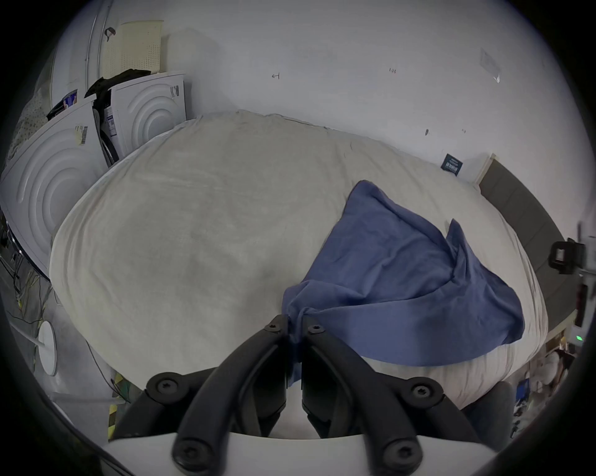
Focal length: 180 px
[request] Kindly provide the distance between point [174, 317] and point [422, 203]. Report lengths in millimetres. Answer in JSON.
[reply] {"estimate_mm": 616}
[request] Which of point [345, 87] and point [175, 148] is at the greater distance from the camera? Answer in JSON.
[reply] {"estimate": "point [345, 87]"}
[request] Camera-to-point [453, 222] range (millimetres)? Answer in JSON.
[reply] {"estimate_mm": 363}
